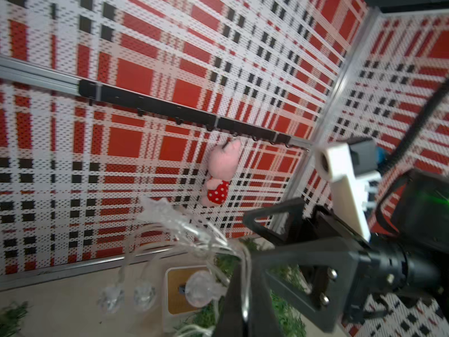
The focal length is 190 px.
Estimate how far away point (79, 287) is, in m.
0.472
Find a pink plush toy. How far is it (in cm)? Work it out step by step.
Pixel: (222, 159)
Opposite edges: (214, 206), (226, 143)
Span in pixels = sqrt((226 - 214)**2 + (206 - 143)**2) = 64 px
Actual span ~ 18.3 cm
Depth = focal length * actual span / span in pixels = 190 * 18.3 / 64 = 54.3 cm
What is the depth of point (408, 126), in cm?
59.2
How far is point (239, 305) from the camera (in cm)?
7.0
